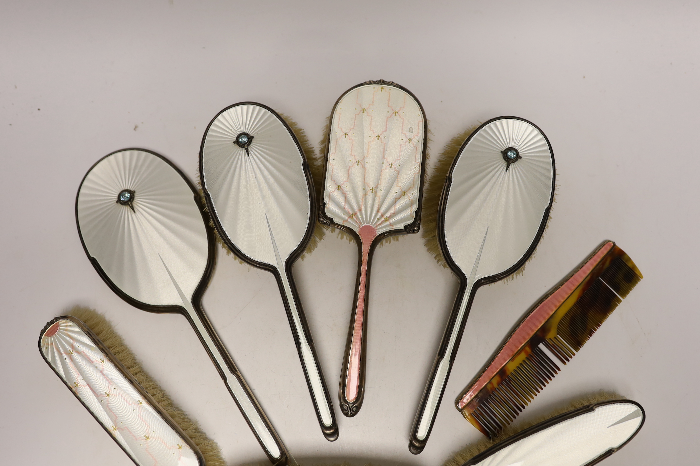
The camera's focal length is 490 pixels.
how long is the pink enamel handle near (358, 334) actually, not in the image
around 5.2 inches
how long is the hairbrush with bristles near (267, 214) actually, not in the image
around 10.1 inches
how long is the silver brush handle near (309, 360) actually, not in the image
around 4.9 inches
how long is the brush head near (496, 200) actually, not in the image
around 5.0 inches
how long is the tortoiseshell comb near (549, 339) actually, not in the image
around 6.6 inches
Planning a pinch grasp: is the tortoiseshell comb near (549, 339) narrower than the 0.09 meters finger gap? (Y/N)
Y.
